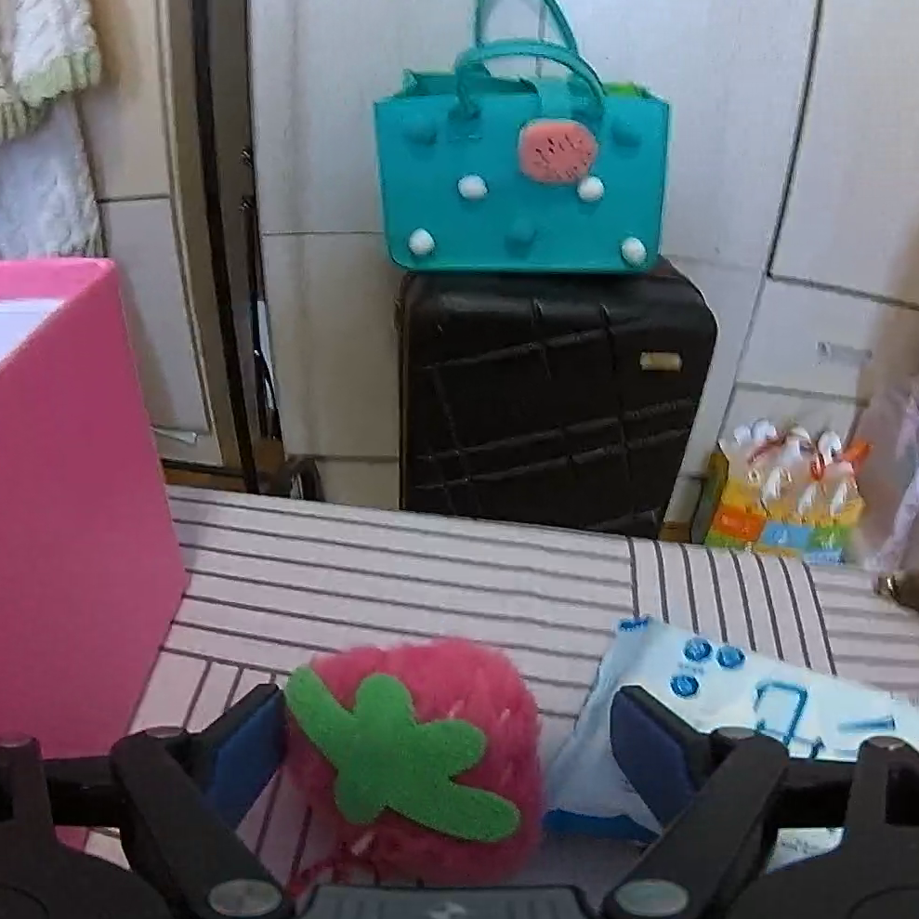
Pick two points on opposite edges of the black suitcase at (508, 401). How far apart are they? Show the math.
Physical span ≈ 33.0 cm
Endpoints: (402, 403), (699, 398)
Apparent span = √((699 − 402)² + (403 − 398)²) = 297 px
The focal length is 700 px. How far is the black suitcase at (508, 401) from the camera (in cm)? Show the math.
Depth = focal length × physical span ÷ apparent span = 700 × 33.0 ÷ 297 = 77.8 cm
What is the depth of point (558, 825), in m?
0.15
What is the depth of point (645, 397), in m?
0.72
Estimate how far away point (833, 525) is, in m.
0.95
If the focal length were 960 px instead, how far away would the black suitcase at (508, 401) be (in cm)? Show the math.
Depth = focal length × physical span ÷ apparent span = 960 × 33.0 ÷ 297 = 106.7 cm
